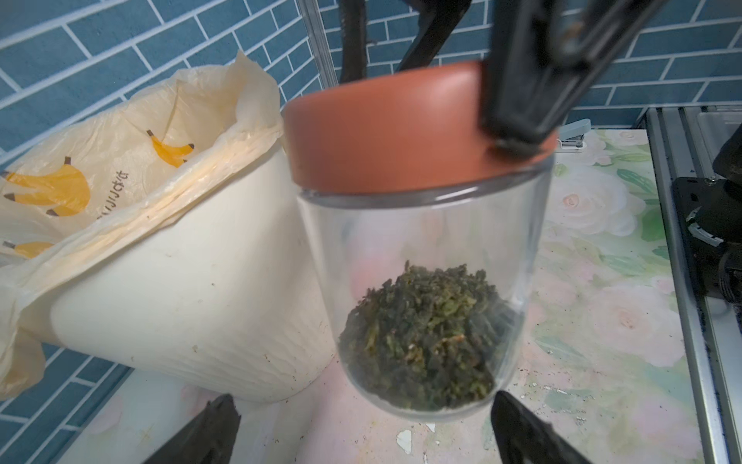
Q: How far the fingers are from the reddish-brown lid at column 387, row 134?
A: Approx. 8.3cm.
